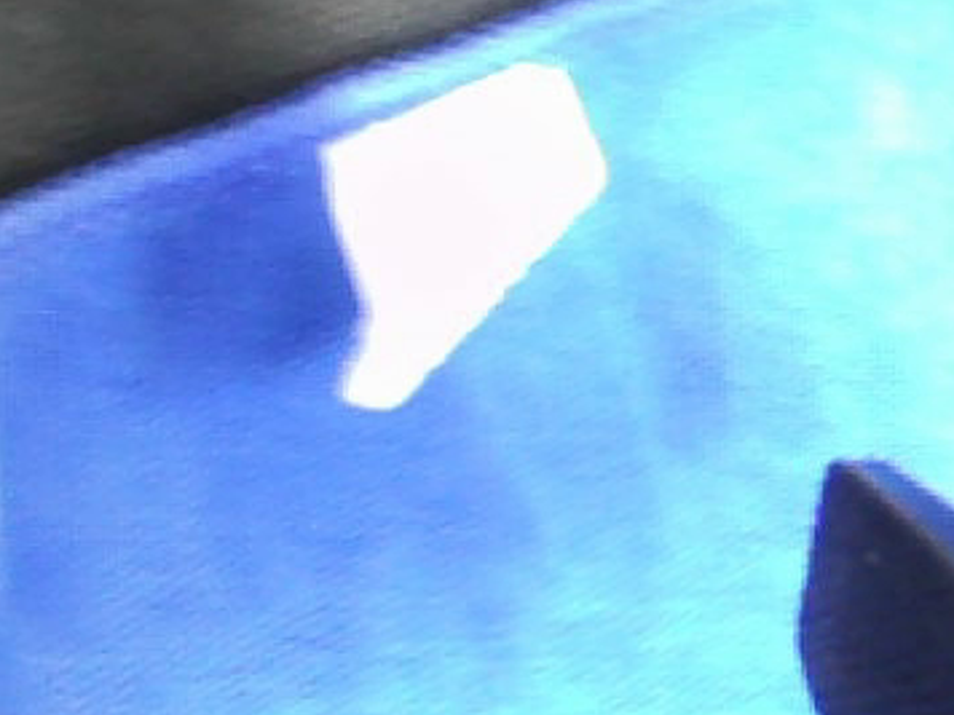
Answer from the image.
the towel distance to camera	15.1 centimetres
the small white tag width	3.0 centimetres
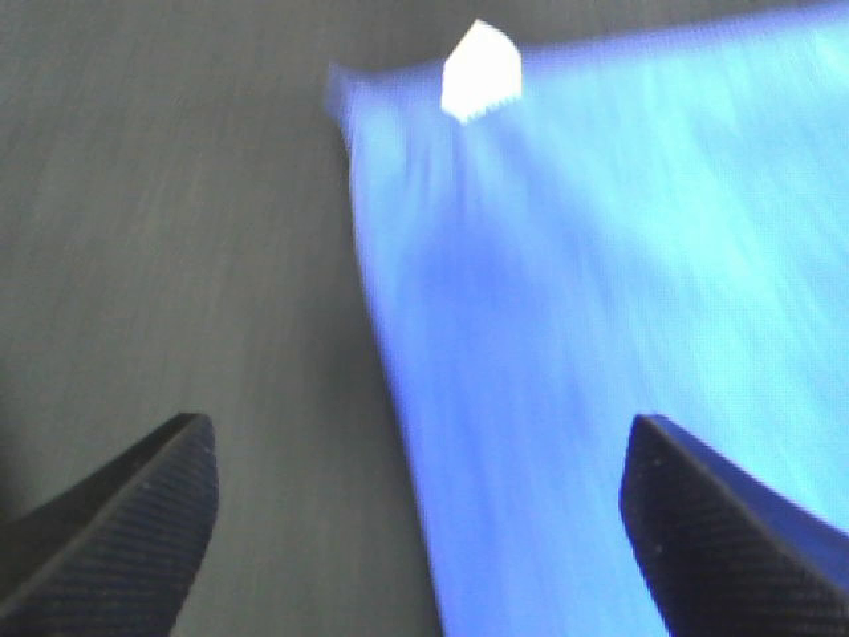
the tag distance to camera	27.5 centimetres
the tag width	3.3 centimetres
